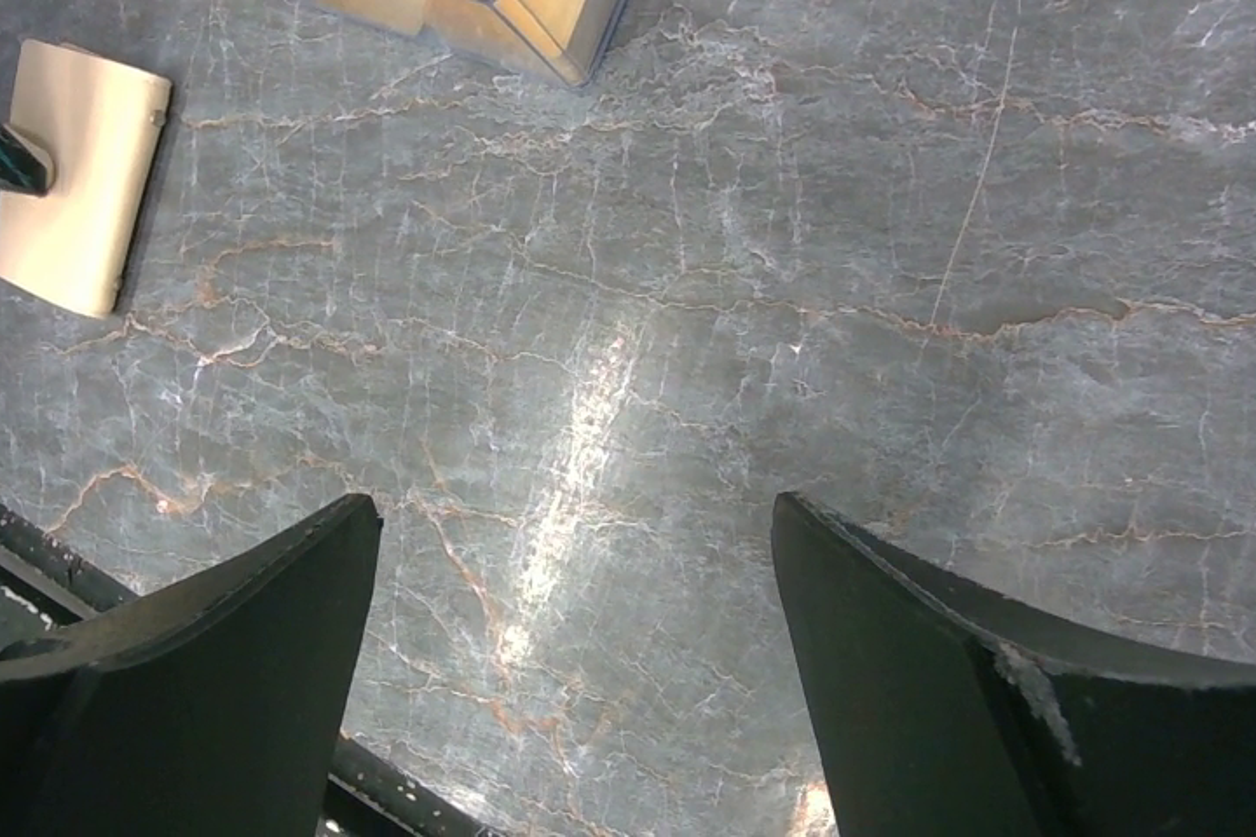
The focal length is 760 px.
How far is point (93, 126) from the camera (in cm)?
31.0
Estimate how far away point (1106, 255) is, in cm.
19.6
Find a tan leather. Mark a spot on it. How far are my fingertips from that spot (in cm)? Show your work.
Where the fingertips would meet: pixel (574, 508), depth ~ 14.9 cm
Tan leather: pixel (88, 105), depth ~ 31.1 cm
Ahead = object depth - fingertip depth = 31.1 - 14.9 = 16.2 cm
Right of the fingertips ~ -20.4 cm
Down from the fingertips ~ -14.9 cm
Total distance = sqrt(ahead**2 + right**2 + down**2) = sqrt(16.2**2 + (-20.4)**2 + (-14.9)**2) = 30.0 cm
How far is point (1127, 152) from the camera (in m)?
0.194
